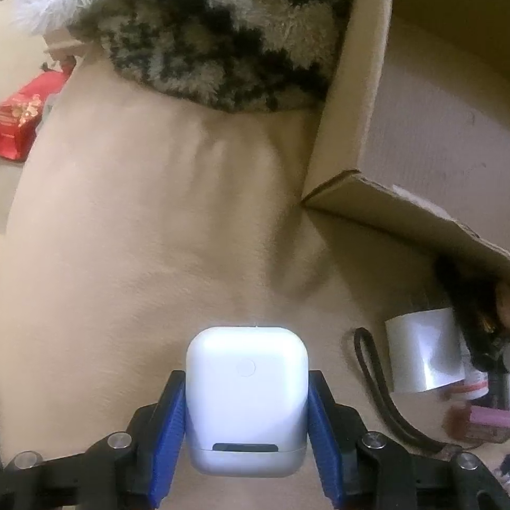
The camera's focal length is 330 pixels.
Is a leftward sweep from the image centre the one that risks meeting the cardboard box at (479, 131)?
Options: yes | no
no
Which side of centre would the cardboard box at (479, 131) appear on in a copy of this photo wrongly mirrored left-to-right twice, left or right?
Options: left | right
right
